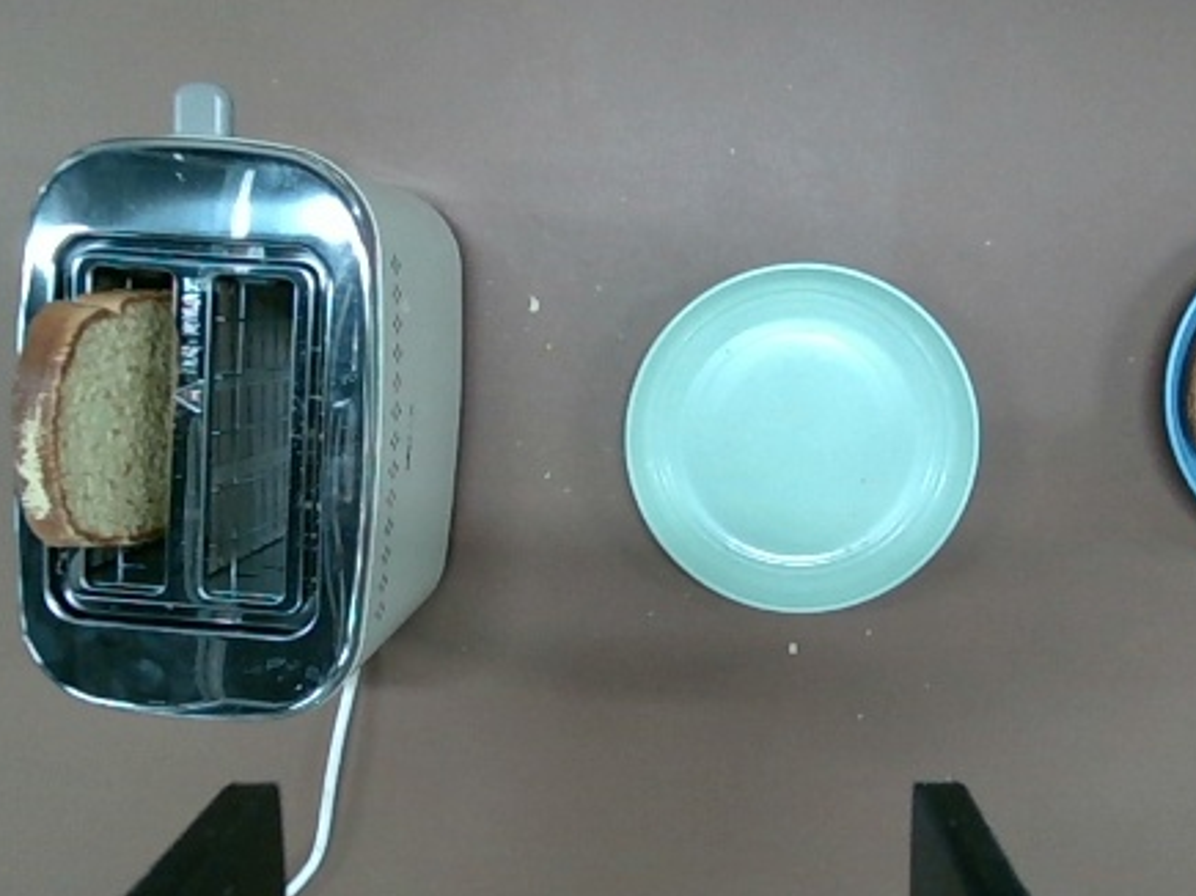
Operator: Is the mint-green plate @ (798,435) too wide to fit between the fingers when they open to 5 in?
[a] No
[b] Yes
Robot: [b]
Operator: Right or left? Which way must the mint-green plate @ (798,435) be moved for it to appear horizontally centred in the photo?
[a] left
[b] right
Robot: [a]
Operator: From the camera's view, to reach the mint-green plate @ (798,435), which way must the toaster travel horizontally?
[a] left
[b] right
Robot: [b]
